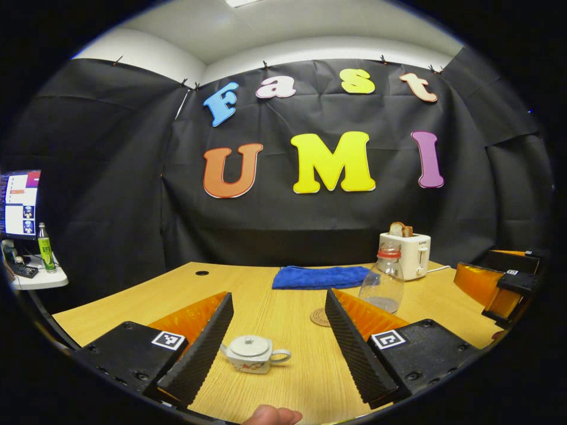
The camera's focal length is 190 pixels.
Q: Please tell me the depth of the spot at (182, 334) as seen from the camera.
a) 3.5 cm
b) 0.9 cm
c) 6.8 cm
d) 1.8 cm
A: c)
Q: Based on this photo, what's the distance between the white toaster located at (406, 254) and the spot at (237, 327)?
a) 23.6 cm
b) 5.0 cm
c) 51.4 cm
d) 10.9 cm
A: c)
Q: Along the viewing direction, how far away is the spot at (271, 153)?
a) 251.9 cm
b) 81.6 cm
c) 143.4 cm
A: b)
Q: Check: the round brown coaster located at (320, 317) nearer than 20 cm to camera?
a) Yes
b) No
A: b)
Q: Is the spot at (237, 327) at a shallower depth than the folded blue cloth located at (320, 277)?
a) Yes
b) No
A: a)
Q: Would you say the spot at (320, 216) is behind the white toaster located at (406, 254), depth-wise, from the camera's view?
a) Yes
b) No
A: a)
